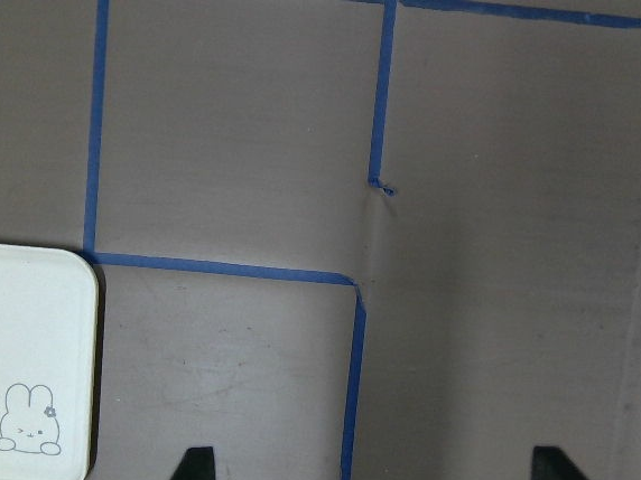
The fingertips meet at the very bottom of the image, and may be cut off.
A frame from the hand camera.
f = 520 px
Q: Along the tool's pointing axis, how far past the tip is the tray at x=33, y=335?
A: About 291 millimetres, forward only.
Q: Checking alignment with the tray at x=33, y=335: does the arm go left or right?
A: Left, no doubt.
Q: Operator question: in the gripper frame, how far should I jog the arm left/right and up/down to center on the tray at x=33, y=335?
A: You'd move 282 millimetres left and 32 millimetres down.
